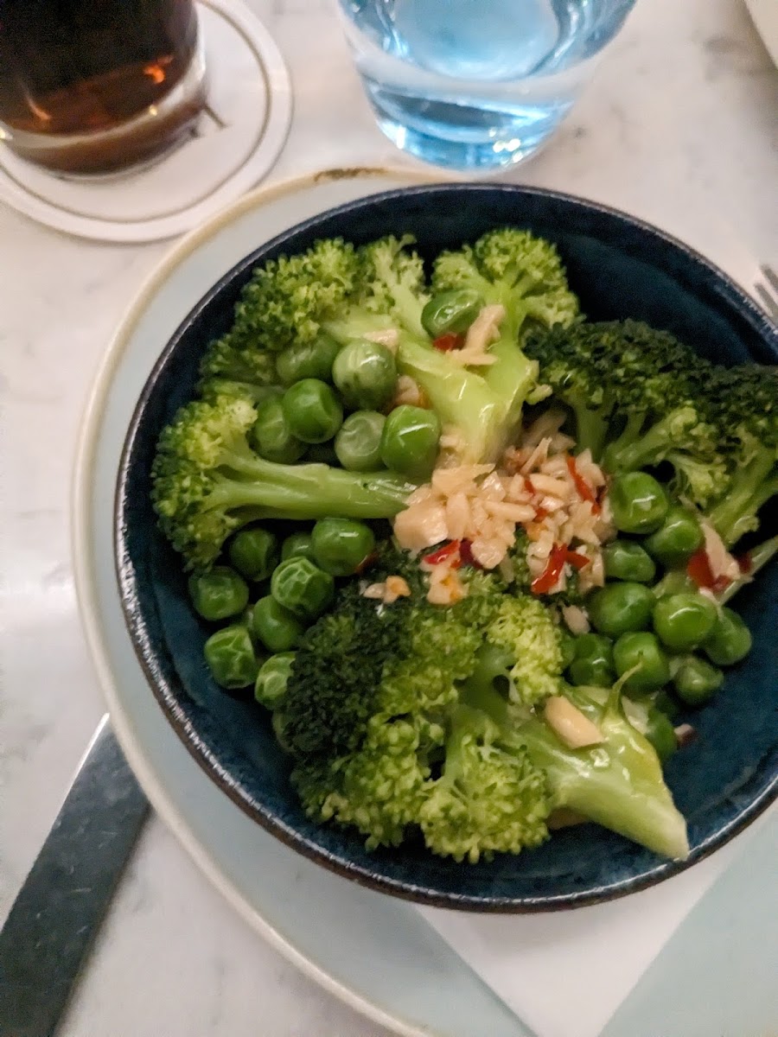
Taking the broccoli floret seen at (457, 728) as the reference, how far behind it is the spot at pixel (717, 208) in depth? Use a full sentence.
The distance from the camera to the spot at pixel (717, 208) minus the distance to the broccoli floret seen at (457, 728) comes out to 2.4 inches.
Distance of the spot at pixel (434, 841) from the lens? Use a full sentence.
The depth of the spot at pixel (434, 841) is 6.9 inches.
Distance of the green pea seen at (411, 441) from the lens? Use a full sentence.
Measured from the camera, the green pea seen at (411, 441) is 7.3 inches away.
